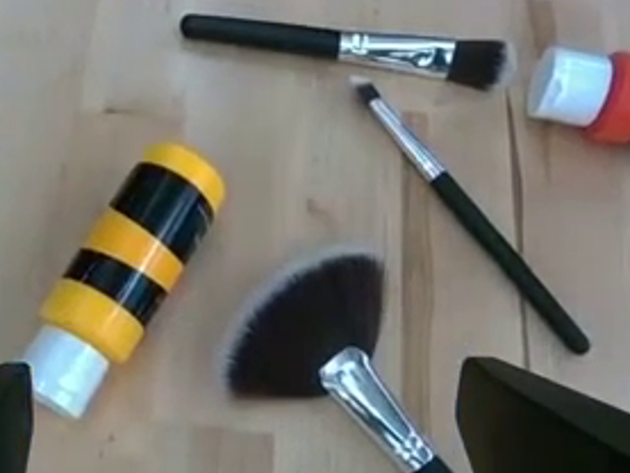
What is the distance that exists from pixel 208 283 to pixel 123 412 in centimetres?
5.6

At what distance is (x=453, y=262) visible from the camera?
0.29m

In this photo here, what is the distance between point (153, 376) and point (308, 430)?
0.06 meters

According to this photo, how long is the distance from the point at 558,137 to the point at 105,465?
21.8cm

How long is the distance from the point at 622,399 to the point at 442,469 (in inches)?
2.94

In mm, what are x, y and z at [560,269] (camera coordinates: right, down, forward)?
(90, 13, 296)

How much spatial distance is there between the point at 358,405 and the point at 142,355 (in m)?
0.08

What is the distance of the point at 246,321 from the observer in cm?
25.5

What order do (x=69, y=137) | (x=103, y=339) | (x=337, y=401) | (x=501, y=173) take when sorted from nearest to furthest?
1. (x=103, y=339)
2. (x=337, y=401)
3. (x=69, y=137)
4. (x=501, y=173)

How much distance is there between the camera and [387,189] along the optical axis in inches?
11.77

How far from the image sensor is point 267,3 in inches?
12.92

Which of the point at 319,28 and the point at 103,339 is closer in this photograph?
the point at 103,339

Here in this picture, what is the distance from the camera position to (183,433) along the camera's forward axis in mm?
249

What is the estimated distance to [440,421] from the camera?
10.43 inches

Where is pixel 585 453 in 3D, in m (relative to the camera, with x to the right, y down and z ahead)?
(0.028, 0.023, 0.084)

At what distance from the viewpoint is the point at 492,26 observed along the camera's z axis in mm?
339

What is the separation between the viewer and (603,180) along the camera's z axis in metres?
0.32

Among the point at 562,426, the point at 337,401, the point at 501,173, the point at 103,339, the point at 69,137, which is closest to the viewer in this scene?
the point at 562,426

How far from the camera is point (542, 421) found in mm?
91

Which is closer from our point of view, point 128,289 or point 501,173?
point 128,289

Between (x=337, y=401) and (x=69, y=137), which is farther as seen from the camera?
(x=69, y=137)

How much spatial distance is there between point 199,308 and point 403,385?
7.8 centimetres

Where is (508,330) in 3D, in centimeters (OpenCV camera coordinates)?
(6.9, 3.5, 28.3)
